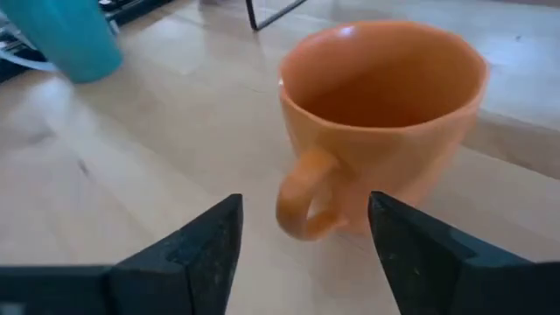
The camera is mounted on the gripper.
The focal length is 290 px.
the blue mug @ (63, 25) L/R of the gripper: left
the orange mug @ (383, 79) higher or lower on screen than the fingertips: higher
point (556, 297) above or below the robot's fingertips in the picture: below
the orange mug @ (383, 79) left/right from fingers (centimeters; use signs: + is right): 5
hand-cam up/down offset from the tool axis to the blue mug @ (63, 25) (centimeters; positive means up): 9
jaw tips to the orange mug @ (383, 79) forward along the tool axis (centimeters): 8
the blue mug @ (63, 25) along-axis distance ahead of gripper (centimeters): 26
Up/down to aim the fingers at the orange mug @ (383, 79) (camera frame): up
